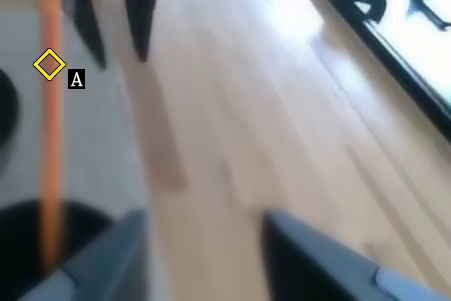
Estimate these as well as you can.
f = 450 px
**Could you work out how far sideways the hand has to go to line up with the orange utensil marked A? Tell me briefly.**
0.054 m left, roughly.

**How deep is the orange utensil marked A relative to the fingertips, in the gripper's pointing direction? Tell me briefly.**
0.069 m from the fingertips.

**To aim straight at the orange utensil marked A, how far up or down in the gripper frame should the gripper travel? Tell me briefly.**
A correction of 0.028 m up.

